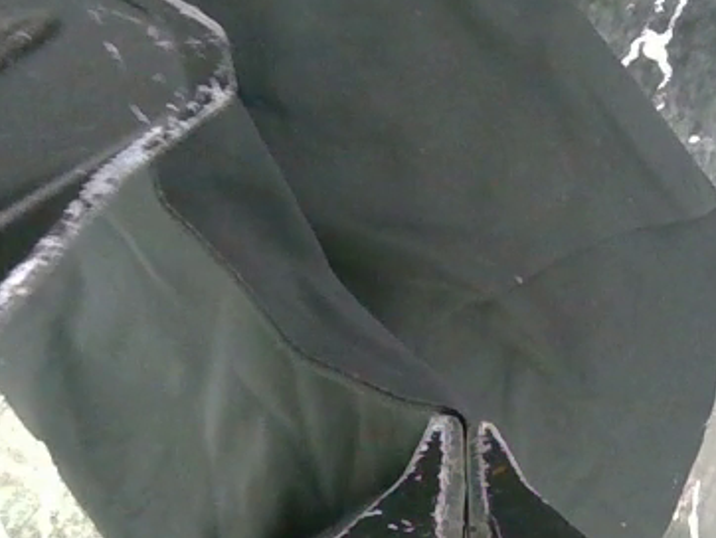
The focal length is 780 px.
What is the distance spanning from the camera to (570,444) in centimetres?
19.9

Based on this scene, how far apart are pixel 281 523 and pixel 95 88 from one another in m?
0.123

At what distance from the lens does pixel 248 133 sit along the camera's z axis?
0.190 meters

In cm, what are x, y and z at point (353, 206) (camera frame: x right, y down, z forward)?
(-0.1, -1.5, 19.3)

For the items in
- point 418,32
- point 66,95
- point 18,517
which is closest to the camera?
point 66,95

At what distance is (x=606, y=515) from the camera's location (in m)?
0.202

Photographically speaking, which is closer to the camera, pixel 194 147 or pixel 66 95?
pixel 66 95

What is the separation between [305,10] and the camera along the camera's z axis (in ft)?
0.610

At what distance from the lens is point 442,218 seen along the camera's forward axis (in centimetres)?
19.1

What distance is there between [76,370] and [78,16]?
112mm

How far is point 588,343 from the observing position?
194 mm

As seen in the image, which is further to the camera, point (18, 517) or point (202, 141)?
point (18, 517)

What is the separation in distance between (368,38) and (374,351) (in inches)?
2.86

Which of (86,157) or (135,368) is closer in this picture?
(86,157)

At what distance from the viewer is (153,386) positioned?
196 mm

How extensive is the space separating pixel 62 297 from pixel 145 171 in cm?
3.8

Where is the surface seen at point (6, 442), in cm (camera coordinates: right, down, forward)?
(-9.3, 4.7, 21.9)

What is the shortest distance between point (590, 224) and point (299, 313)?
0.074 metres

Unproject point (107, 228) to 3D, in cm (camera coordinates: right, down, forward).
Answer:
(-5.6, -0.9, 18.7)

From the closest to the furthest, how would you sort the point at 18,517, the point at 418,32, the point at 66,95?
the point at 66,95
the point at 418,32
the point at 18,517

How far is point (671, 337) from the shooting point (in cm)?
19.2

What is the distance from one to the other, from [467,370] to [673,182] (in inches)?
2.75

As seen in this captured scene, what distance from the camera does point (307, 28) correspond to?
0.612 ft
